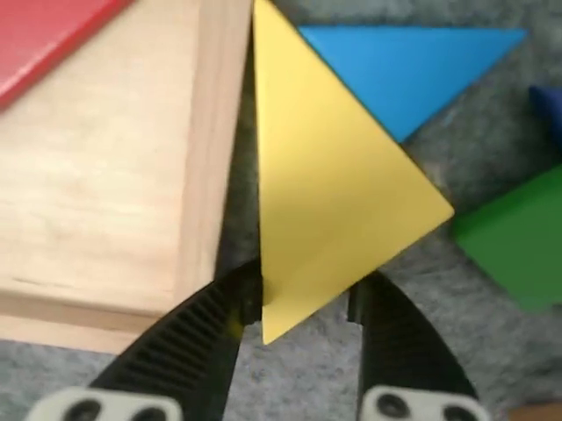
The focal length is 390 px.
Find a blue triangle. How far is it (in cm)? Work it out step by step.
Position in the image: (413, 61)
Edge pixels: (408, 135), (411, 27)
Size in pixels = √((411 - 408)² + (135 - 27)²) = 108 px
Real size ≈ 2.4 cm
Distance from the camera = focal length × real size / size in pixels = 390 × 2.4 / 108 = 8.7 cm
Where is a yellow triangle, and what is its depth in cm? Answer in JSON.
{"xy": [325, 184], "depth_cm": 9.9}
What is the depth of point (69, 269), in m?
0.12
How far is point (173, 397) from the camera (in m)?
0.08
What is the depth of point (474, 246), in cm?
10.2
